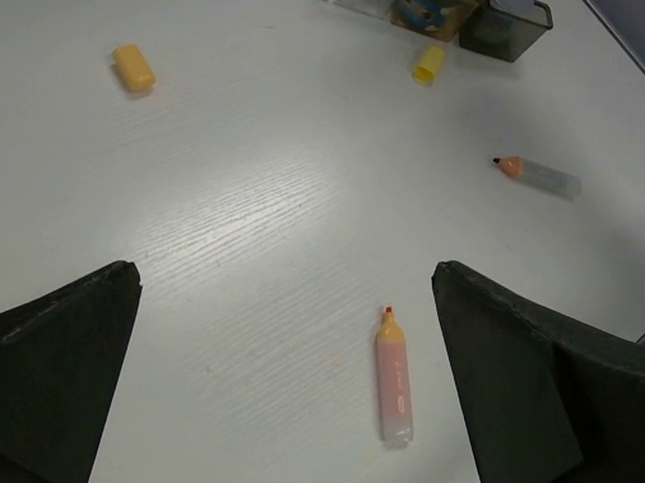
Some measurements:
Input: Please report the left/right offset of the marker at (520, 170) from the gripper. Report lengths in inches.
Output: Best guess: 8.9 in right.
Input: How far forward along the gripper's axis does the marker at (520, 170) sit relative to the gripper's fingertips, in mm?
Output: Roughly 271 mm ahead of the tips.
